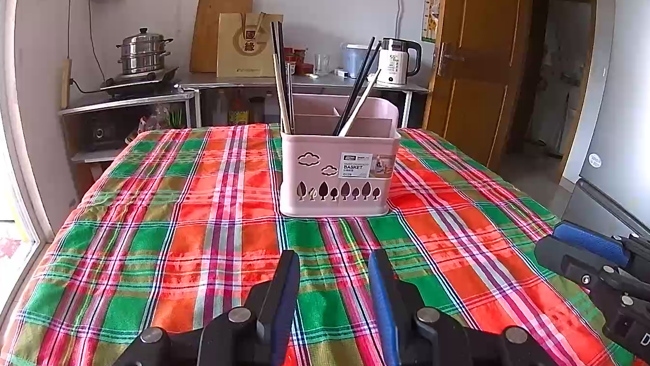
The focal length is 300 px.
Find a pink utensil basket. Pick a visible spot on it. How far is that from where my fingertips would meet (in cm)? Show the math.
Where the fingertips would meet: pixel (336, 259), depth ≈ 13.1 cm
Pink utensil basket: pixel (333, 175), depth ≈ 36.6 cm
Forward = object depth - fingertip depth = 36.6 - 13.1 = 23.5 cm
Right of the fingertips ≈ -0.4 cm
Down from the fingertips ≈ -4.2 cm
Straight-line distance = sqrt(forward^2 + right^2 + down^2) = sqrt(23.5^2 + (-0.4)^2 + (-4.2)^2) = 23.9 cm
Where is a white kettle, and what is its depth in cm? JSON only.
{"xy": [394, 51], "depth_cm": 128.5}
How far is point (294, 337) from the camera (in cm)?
22.1
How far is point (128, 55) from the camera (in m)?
1.05
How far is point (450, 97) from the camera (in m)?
1.49
